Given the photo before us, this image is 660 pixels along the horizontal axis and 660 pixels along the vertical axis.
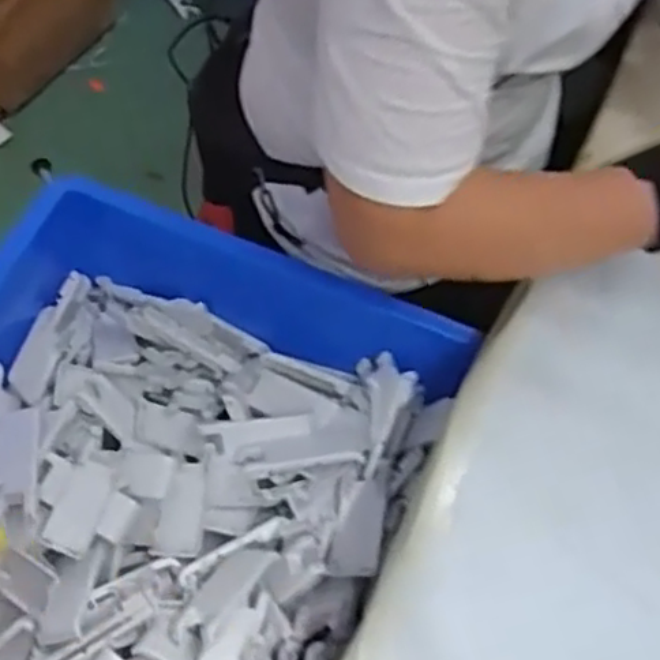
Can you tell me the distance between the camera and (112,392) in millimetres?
718

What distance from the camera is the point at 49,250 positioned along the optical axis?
0.73m

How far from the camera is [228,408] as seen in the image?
0.73m

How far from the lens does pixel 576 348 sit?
2.061ft

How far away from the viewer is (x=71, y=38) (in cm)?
156.4

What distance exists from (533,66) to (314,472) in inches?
13.56

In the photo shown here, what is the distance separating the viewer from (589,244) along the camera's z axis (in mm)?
609

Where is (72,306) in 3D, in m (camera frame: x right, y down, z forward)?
(-0.243, -0.023, 0.766)

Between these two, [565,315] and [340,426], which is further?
[340,426]

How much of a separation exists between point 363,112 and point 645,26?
1.231 ft

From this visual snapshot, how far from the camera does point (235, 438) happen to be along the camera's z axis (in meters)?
0.71

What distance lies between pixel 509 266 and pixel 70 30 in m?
1.23

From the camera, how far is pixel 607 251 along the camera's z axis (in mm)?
620

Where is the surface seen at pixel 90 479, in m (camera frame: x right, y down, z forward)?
(-0.194, 0.121, 0.655)

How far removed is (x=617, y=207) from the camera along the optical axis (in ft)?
1.92

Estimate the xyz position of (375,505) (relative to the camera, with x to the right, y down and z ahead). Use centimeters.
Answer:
(3.3, 14.2, 69.3)

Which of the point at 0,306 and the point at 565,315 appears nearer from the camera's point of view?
the point at 565,315

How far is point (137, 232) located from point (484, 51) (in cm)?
32.3

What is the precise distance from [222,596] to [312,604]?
2.72 inches

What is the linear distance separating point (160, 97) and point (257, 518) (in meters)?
1.06
